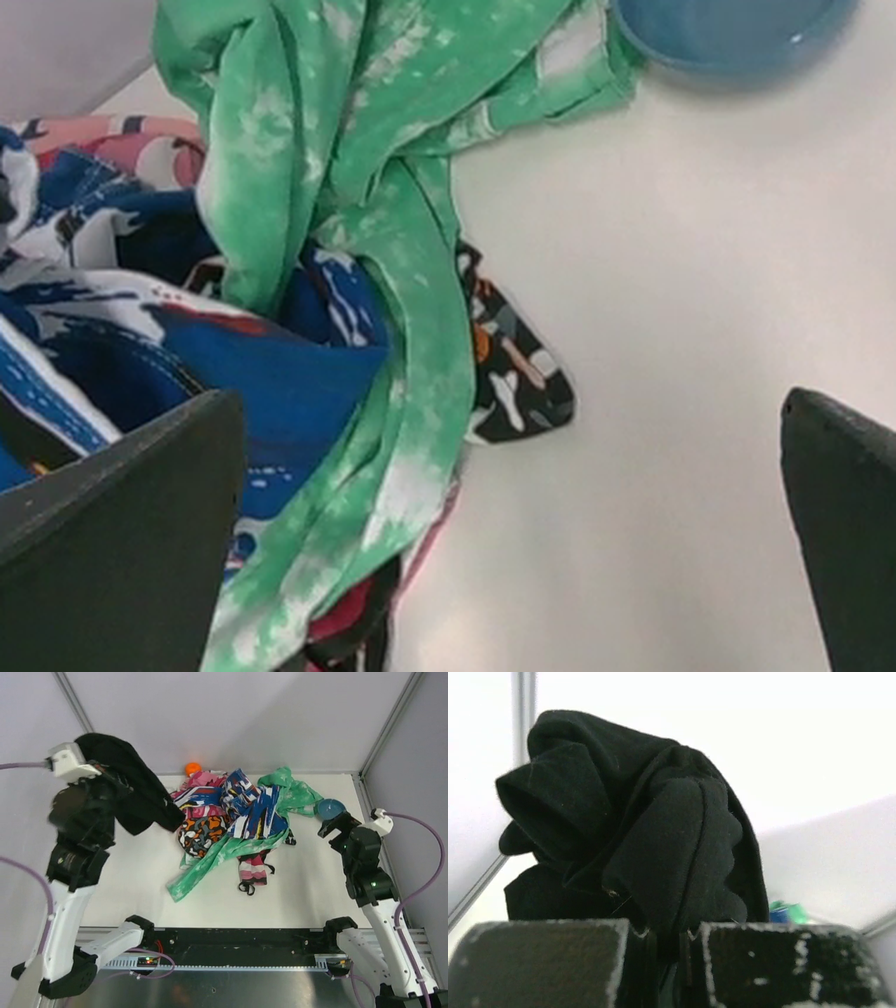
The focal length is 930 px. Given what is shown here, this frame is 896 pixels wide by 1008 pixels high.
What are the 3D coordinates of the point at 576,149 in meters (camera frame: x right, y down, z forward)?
(0.064, -0.092, 0.451)

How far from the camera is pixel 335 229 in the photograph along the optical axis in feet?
1.539

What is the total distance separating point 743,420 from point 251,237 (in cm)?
23.1

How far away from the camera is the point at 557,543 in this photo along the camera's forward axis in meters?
0.398

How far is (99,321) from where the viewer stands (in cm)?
37.7

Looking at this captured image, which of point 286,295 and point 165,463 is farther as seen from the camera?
point 286,295

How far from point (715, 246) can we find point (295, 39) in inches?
9.08

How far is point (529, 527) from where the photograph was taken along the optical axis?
407 mm

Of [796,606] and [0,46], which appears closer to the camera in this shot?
[796,606]

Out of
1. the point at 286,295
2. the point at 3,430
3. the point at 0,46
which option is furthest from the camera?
the point at 0,46

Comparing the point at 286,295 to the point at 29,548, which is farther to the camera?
the point at 286,295

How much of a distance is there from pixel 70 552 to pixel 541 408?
1.052 ft

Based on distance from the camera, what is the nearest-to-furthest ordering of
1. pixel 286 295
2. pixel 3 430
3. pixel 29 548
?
1. pixel 29 548
2. pixel 3 430
3. pixel 286 295

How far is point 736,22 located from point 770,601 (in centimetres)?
26.0

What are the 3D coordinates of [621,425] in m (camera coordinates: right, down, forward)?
(0.076, 0.039, 0.398)

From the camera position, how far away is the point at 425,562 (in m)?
0.429

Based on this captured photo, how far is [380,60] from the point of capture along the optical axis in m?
0.507

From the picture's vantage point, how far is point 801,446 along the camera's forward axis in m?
0.138

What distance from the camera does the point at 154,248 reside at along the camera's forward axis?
0.458m

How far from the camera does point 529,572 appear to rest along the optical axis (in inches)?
15.80

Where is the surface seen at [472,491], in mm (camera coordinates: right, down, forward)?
(12, 71, 427)

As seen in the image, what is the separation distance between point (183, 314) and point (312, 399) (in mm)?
62

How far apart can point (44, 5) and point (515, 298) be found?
1.361 feet
